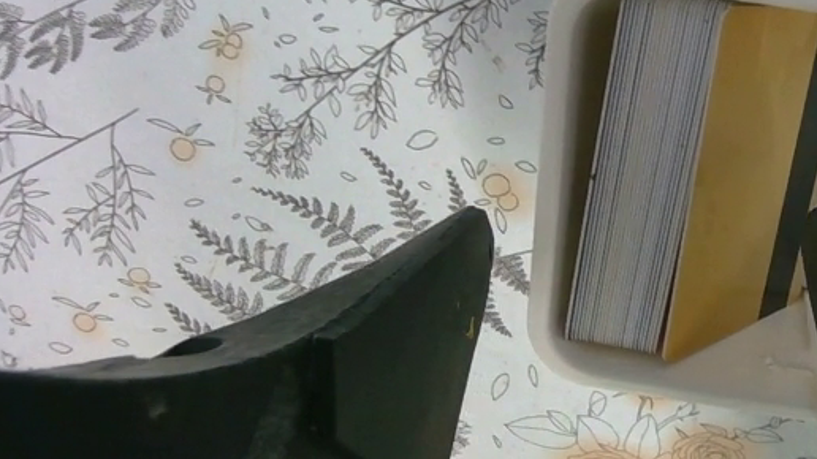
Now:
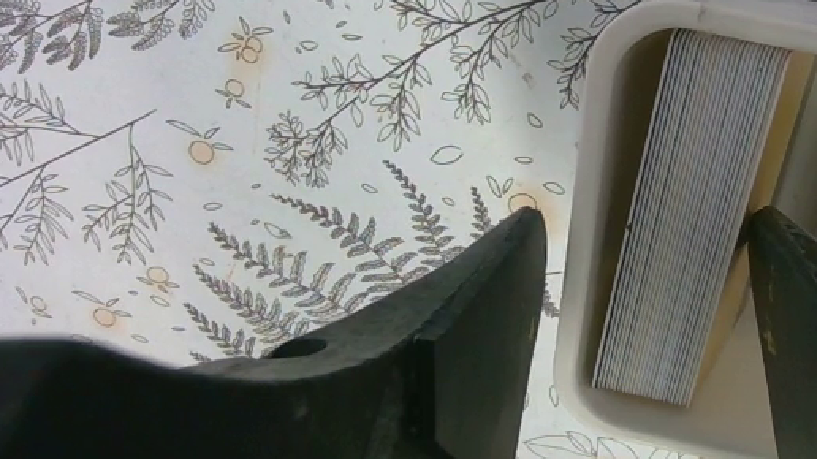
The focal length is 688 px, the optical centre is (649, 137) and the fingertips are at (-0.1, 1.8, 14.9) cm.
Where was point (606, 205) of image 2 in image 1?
[570, 167]
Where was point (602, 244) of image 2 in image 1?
[568, 205]
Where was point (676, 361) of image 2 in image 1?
[645, 305]
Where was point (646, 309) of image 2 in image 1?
[613, 256]
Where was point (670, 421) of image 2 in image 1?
[643, 372]
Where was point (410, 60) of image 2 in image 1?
[385, 49]
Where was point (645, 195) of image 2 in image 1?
[605, 150]
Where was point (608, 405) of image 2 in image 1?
[582, 357]
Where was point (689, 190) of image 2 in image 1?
[647, 142]
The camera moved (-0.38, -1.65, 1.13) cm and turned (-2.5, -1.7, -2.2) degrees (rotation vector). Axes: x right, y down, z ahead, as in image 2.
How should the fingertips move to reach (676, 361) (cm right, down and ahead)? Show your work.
Match in image 1: (645, 305)
Lens distortion: small
Without the rotation = (645, 305) rotated by (2.5, 1.7, 2.2) degrees = (660, 274)
Shift in y = 274 - 361 = -87 px
Pixels from centre = 274 - 137 = 137 px
Depth = (focal length · move down - pixels from centre · move ahead) / shift = (688 · (-1.65) - 137 · 1.13) / (-87) = (-1135.2 - 154.81) / (-87) = -1290.01 / (-87) = 14.8 cm
Right of the camera = (x - centre x) · depth / focal length = (676 - 649) · 14.8 / 688 = 0.6 cm
Down from the camera = (y - centre y) · depth / focal length = (361 - 137) · 14.8 / 688 = 4.8 cm
Offset = (right, down, depth) - fingertips = (0.6, 4.8, 14.8) - (-0.1, 1.8, 14.9) = (0.7, 3.0, -0.1) cm
If I closed now, would that point be between the fingertips? no
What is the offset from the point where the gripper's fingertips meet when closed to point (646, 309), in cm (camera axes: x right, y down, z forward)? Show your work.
Match in image 1: (613, 256)
Lens distortion: small
Without the rotation = (613, 256) rotated by (2.5, 1.7, 2.2) degrees = (630, 224)
Shift in y = 224 - 309 = -85 px
Pixels from centre = 224 - 137 = 87 px
Depth = (focal length · move down - pixels from centre · move ahead) / shift = (688 · (-1.65) - 87 · 1.13) / (-85) = (-1135.2 - 98.31) / (-85) = -1233.51 / (-85) = 14.5 cm
Right of the camera = (x - centre x) · depth / focal length = (646 - 649) · 14.5 / 688 = -0.1 cm
Down from the camera = (y - centre y) · depth / focal length = (309 - 137) · 14.5 / 688 = 3.6 cm
Offset = (right, down, depth) - fingertips = (-0.1, 3.6, 14.5) - (-0.1, 1.8, 14.9) = (0.0, 1.8, -0.4) cm
If I closed now, would that point be between the fingertips? yes
